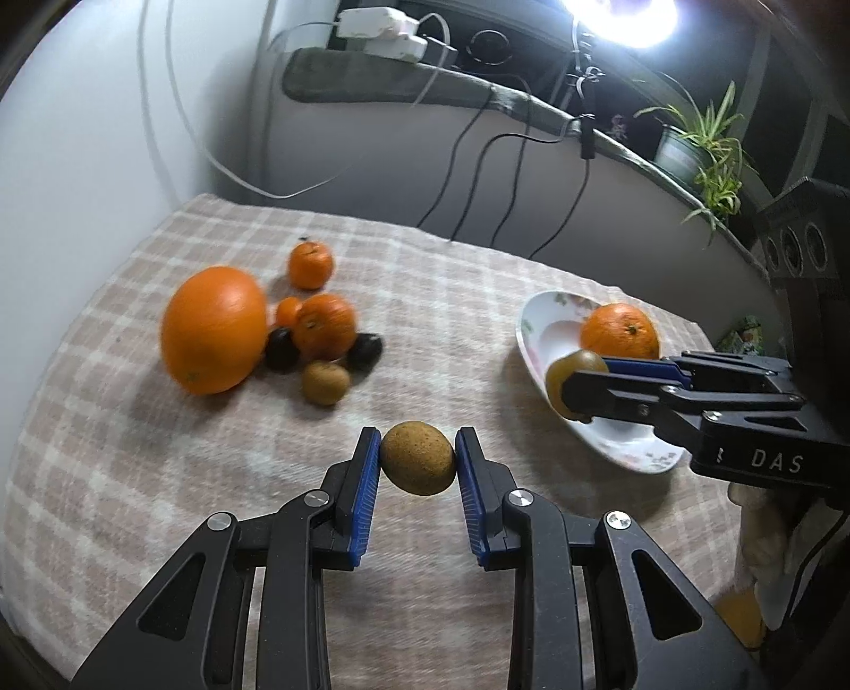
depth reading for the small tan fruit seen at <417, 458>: 97 millimeters
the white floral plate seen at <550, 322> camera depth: 257 millimeters
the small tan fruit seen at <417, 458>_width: 24 millimeters
